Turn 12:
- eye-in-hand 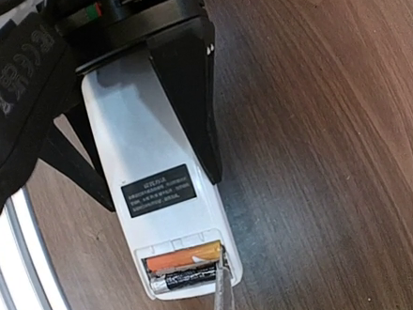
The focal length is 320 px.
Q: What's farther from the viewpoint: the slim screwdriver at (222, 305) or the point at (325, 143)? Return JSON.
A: {"value": "point at (325, 143)"}
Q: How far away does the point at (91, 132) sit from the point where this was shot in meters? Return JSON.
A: {"value_m": 0.163}
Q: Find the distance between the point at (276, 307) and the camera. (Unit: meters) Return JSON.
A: {"value_m": 0.192}
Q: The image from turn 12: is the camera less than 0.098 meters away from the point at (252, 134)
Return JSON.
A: {"value": false}
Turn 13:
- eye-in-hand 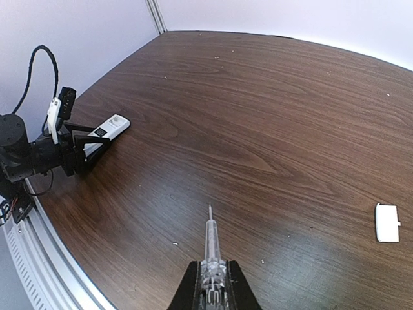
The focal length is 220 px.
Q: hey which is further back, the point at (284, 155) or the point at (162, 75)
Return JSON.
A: {"value": "point at (162, 75)"}
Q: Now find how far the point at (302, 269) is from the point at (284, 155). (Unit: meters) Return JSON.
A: {"value_m": 0.160}
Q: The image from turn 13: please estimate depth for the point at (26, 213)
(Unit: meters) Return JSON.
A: {"value_m": 0.333}
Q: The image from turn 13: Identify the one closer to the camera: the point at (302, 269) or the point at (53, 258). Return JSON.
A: {"value": "point at (302, 269)"}
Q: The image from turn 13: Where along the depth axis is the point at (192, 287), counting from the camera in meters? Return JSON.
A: {"value_m": 0.069}
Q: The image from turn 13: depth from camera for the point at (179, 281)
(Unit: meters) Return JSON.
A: {"value_m": 0.225}
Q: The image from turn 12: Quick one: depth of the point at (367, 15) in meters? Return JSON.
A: {"value_m": 0.246}
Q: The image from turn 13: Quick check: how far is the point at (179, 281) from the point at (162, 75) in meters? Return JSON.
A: {"value_m": 0.468}
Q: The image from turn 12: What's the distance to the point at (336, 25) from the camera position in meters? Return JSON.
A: {"value_m": 0.240}
